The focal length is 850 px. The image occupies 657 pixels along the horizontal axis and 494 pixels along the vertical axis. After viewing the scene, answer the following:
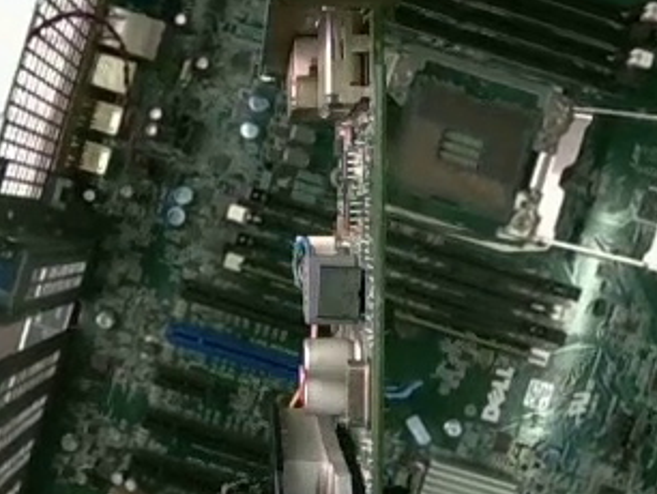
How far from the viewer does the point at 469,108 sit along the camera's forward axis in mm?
381

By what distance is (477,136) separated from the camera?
0.38 m

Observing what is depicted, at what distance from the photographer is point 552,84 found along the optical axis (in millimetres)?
385

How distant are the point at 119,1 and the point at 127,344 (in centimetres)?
15.0

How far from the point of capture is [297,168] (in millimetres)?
379

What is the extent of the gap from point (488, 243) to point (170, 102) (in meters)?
0.15

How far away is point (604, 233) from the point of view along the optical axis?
1.271 feet

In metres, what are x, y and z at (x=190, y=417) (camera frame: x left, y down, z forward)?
(0.063, 0.078, 0.379)

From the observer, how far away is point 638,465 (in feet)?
1.28

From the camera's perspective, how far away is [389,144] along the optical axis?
380mm

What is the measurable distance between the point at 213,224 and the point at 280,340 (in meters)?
0.06

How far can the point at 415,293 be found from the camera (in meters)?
0.38

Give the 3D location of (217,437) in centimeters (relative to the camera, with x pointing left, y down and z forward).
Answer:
(5.0, 8.6, 37.8)

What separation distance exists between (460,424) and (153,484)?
0.14m

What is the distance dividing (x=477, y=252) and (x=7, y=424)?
21.2 centimetres

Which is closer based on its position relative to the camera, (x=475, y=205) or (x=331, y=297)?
(x=331, y=297)

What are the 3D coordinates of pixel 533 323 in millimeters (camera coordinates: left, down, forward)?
(-91, 34, 385)

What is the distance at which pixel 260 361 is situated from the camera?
14.71 inches

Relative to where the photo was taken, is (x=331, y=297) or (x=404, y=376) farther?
(x=404, y=376)

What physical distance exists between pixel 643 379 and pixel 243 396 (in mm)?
181
